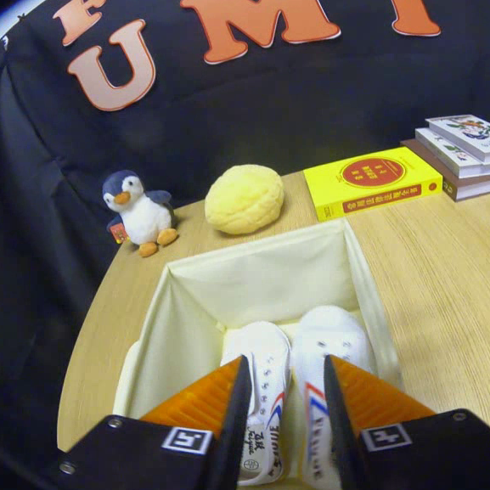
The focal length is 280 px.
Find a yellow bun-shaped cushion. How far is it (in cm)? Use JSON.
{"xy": [243, 205], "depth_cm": 51.0}
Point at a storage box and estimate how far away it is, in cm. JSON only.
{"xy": [292, 272], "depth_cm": 28.3}
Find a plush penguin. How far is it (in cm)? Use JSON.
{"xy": [144, 210], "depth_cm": 58.3}
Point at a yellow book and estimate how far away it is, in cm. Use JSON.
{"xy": [379, 178], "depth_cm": 53.0}
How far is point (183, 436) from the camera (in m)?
0.065
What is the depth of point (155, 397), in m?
0.187
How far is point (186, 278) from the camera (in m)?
0.287
